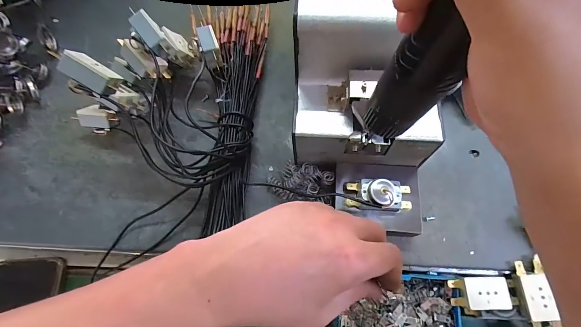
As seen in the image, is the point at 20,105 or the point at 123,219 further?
the point at 20,105

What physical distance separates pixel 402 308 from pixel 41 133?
1.508 ft

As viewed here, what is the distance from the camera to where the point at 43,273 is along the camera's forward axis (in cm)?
37.1

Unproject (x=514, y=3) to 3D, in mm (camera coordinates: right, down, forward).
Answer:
(60, -43, 79)

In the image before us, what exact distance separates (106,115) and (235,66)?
150 mm

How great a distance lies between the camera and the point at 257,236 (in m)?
0.19

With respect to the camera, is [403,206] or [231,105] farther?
[231,105]

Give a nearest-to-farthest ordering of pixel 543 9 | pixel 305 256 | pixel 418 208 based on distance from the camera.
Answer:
pixel 543 9
pixel 305 256
pixel 418 208

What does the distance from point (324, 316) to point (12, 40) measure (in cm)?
49.1

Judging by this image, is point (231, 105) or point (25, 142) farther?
point (25, 142)

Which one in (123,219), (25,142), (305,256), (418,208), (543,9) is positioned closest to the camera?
(543,9)

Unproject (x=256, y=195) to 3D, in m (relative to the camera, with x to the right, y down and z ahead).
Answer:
(-0.036, 0.033, 0.314)

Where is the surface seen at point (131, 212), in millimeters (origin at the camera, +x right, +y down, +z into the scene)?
(-168, 52, 314)

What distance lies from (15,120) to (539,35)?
0.52m

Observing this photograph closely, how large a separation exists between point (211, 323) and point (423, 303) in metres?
0.22

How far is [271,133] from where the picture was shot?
35.2cm

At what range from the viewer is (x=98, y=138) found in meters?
0.36

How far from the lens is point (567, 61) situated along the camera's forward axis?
84 millimetres

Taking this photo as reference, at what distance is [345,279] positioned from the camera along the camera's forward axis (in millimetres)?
172

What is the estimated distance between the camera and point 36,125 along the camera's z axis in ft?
1.22

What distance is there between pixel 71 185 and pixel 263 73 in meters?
0.25

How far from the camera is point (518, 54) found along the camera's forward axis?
8.7 centimetres

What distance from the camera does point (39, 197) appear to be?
0.34m
